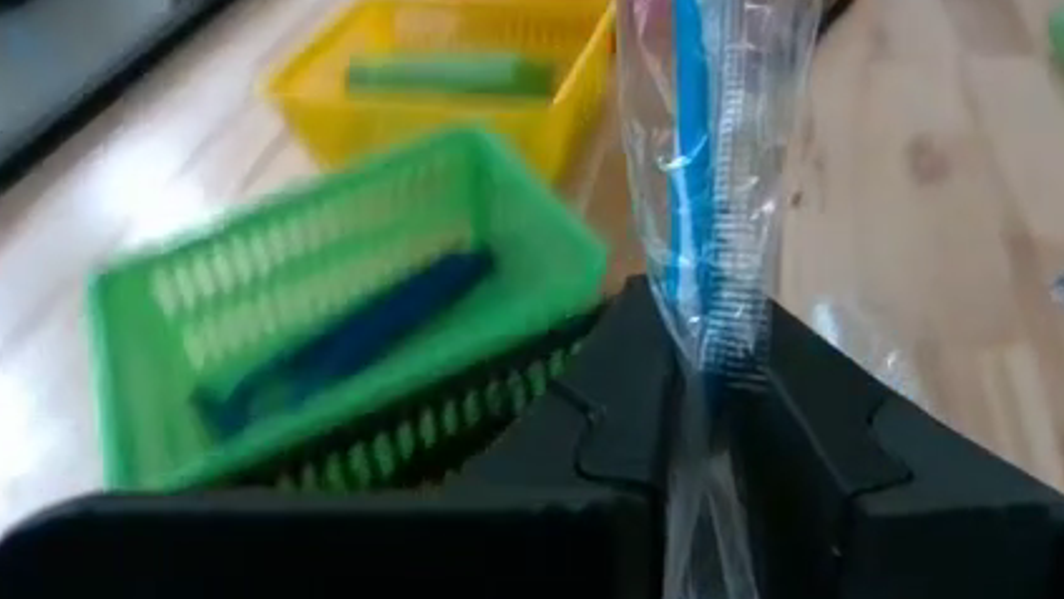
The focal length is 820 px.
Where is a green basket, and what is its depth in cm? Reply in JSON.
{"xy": [207, 300], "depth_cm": 34.9}
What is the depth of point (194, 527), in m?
0.034
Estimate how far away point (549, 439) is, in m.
0.064
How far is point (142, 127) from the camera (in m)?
0.559
